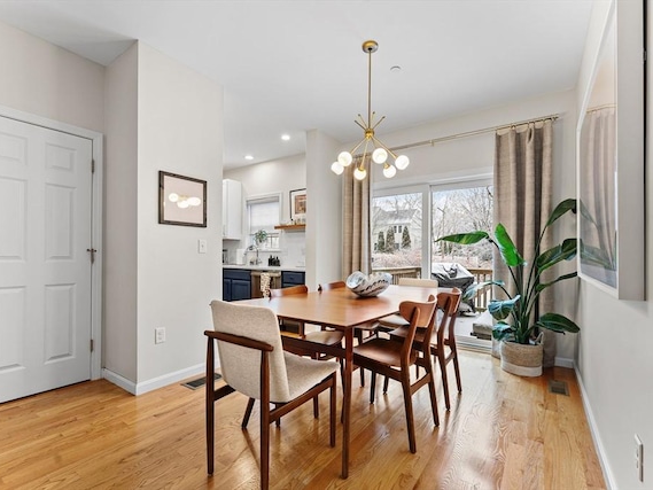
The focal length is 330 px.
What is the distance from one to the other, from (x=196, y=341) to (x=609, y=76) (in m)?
3.12

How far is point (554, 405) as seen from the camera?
7.57 ft

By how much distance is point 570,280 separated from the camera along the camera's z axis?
3.02 meters

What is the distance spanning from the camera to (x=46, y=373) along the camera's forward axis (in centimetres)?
250

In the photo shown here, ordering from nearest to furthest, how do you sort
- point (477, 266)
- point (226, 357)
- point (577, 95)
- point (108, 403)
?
point (226, 357) → point (108, 403) → point (577, 95) → point (477, 266)

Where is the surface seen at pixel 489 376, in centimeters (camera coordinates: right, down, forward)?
(137, 111, 281)

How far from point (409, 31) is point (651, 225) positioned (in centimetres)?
197

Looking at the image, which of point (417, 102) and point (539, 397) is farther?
point (417, 102)

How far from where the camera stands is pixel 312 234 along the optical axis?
13.8ft

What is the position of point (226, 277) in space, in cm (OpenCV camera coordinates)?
(-160, 52, 536)

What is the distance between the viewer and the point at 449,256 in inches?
156

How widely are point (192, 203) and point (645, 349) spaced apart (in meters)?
2.91

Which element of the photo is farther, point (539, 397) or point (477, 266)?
point (477, 266)

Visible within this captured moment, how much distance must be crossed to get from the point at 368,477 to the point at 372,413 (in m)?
0.64

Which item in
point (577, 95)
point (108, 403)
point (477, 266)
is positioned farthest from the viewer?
point (477, 266)

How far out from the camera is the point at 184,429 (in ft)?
6.57

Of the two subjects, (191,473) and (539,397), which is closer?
(191,473)

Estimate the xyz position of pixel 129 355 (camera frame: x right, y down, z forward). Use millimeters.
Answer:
(-1508, 842, 2549)

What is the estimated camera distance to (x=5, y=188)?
231 cm

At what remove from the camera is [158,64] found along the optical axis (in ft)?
8.58

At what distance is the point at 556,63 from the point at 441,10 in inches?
50.1

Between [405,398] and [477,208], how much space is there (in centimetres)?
265

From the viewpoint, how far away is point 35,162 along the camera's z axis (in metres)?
2.45
